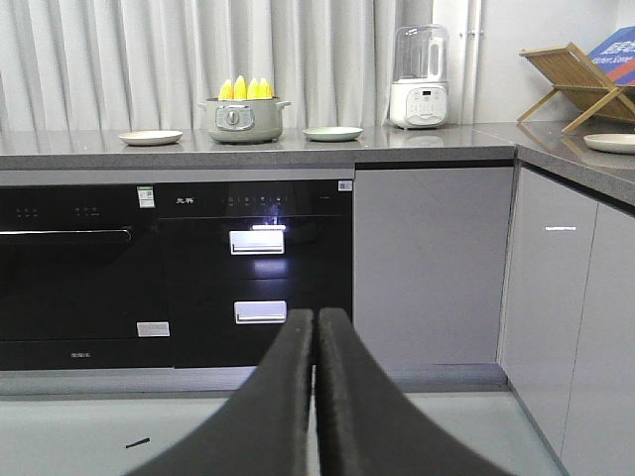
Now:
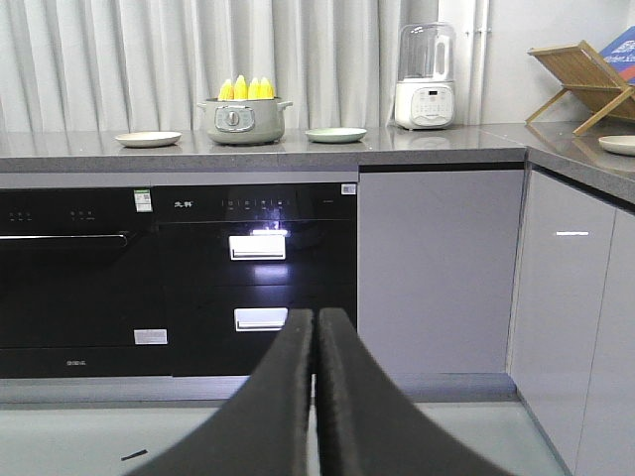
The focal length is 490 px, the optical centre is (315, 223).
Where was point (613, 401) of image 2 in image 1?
[595, 385]
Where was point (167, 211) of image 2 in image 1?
[169, 207]
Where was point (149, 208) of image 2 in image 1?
[151, 204]
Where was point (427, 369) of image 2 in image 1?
[420, 360]
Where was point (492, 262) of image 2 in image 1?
[483, 256]
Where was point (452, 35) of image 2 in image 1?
[446, 36]
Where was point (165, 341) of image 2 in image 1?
[167, 333]
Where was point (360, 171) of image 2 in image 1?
[356, 168]
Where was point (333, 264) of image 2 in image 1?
[330, 258]
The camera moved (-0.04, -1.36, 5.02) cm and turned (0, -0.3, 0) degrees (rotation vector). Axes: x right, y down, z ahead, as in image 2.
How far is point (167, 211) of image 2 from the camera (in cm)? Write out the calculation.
Match in image 1: (169, 207)
Lens distortion: small
With the camera's turn undone = (169, 207) rotated by (0, 0.3, 0) degrees = (172, 207)
Parallax in x = 172 - 167 = 5 px, too small to triangulate
Estimated depth: about 141.4 cm
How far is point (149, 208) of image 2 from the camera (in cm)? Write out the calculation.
Match in image 1: (151, 204)
Lens distortion: small
With the camera's turn undone = (151, 204) rotated by (0, 0.3, 0) degrees = (154, 204)
Parallax in x = 154 - 149 = 5 px, too small to triangulate
Estimated depth: about 141.2 cm
